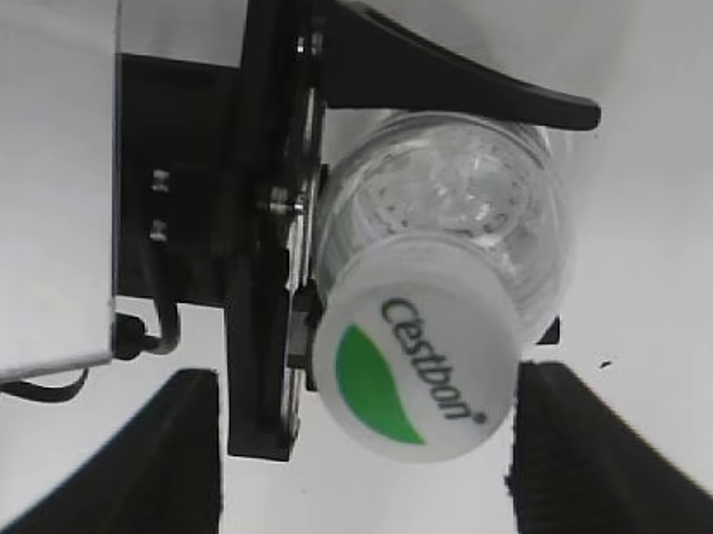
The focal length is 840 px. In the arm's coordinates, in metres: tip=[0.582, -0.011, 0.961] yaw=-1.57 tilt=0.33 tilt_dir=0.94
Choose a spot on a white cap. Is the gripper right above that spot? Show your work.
White cap: at (417, 335)
Spot straight below the gripper: (378, 414)
Offset right in the picture ≈ 0.006 m
Offset up in the picture ≈ 0.013 m
Picture right, in the arm's axes = (cos(yaw), sin(yaw)) = (cos(-1.57), sin(-1.57)) = (0.001, -1.000)
Picture up, in the arm's axes = (-sin(yaw), cos(yaw)) = (1.000, 0.001)
Move = offset right × picture right + offset up × picture up = 0.006 × (0.001, -1.000) + 0.013 × (1.000, 0.001) = (0.013, -0.006) m
Goal = tip + move = (0.582, -0.011) + (0.013, -0.006) = (0.595, -0.017) m
Distance to move = √(0.013² + (-0.006)²) = 0.014 m
Lined up (within 0.02 m)? 0.014 < 0.02, so yes
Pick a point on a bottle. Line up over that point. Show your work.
Bottle: at (433, 274)
Spot straight below the gripper: (378, 414)
Offset right in the picture ≈ 0.007 m
Offset up in the picture ≈ 0.021 m
Picture right, in the arm's axes = (cos(yaw), sin(yaw)) = (cos(-1.57), sin(-1.57)) = (0.001, -1.000)
Picture up, in the arm's axes = (-sin(yaw), cos(yaw)) = (1.000, 0.001)
Move = offset right × picture right + offset up × picture up = 0.007 × (0.001, -1.000) + 0.021 × (1.000, 0.001) = (0.021, -0.007) m
Goal = tip + move = (0.582, -0.011) + (0.021, -0.007) = (0.603, -0.018) m
Distance to move = √(0.021² + (-0.007)²) = 0.022 m
Lined up before the move (within 0.02 m)? 0.022 ≥ 0.02, so no
